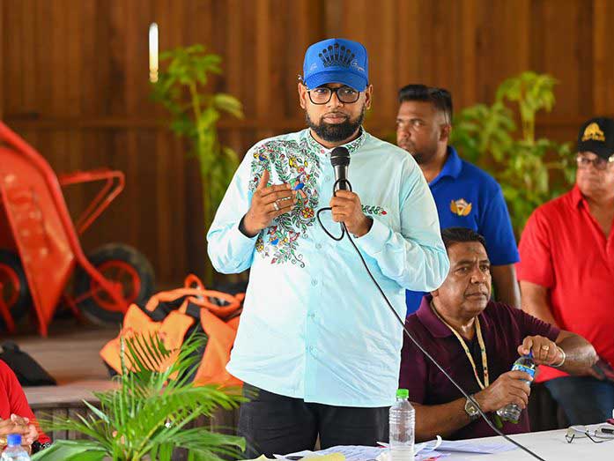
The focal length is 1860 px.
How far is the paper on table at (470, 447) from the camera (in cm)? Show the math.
Edge pixels: (434, 449), (516, 447)
Real span ≈ 18.9 cm
Span in the image = √((516 - 434)² + (449 - 447)²) = 82 px
Depth = focal length · real span / span in the image = 1860 · 18.9 / 82 = 428.7 cm
